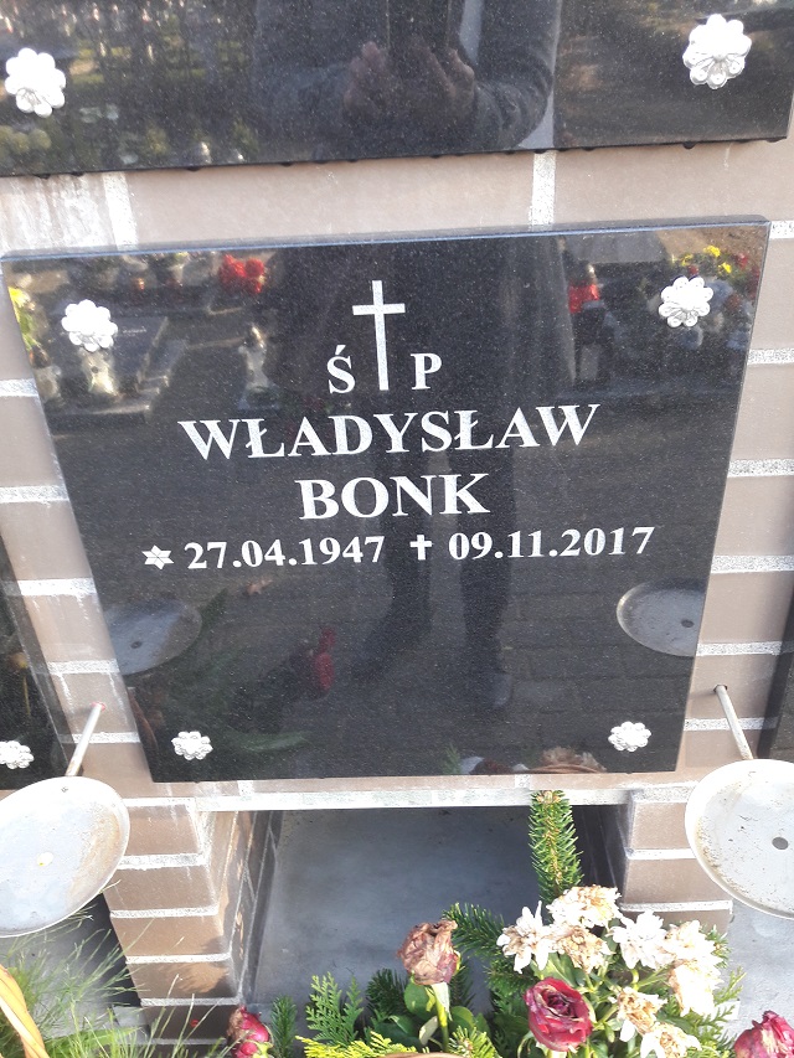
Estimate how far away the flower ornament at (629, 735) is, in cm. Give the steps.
Edge pixels: (607, 737), (650, 737)
Real span: about 3.5 cm
Apparent span = 650 - 607 = 43 px
Focal length: about 860 px
Depth = focal length * real span / apparent span = 860 * 3.5 / 43 = 70.0 cm
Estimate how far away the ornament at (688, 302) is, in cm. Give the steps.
Edge pixels: (657, 308), (710, 308)
Real span: about 3.1 cm
Apparent span = 710 - 657 = 53 px
Depth = focal length * real span / apparent span = 860 * 3.1 / 53 = 50.3 cm
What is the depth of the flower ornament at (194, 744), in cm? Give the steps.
Edge pixels: (172, 746), (212, 746)
Real span: about 3.3 cm
Apparent span = 212 - 172 = 40 px
Depth = focal length * real span / apparent span = 860 * 3.3 / 40 = 71.0 cm
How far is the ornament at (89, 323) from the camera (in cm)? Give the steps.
Edge pixels: (61, 326), (117, 326)
Real span: about 3.4 cm
Apparent span = 117 - 61 = 56 px
Depth = focal length * real span / apparent span = 860 * 3.4 / 56 = 52.2 cm
